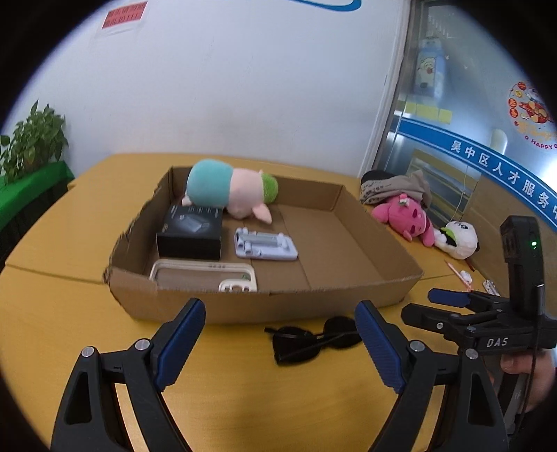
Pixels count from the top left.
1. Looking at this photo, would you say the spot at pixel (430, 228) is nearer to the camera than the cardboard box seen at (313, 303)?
no
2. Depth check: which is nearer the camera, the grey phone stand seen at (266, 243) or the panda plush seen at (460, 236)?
the grey phone stand
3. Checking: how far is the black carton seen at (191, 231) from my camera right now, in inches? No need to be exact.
12 inches
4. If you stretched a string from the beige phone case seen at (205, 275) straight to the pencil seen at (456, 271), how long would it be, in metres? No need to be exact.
0.67 metres
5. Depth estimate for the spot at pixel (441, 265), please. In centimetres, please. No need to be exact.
50 centimetres
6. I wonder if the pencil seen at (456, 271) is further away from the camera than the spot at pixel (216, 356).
yes
